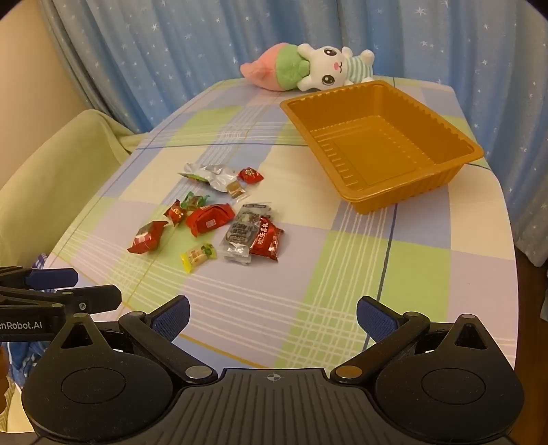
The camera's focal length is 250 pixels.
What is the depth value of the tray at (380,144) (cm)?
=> Close to 37.9 cm.
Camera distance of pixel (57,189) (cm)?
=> About 95.4 cm.
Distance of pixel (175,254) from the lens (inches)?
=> Around 13.3 in.
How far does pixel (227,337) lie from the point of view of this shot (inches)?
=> About 9.8 in.
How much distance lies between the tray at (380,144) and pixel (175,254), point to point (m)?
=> It comes to 0.363 m.
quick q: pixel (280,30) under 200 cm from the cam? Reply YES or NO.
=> YES
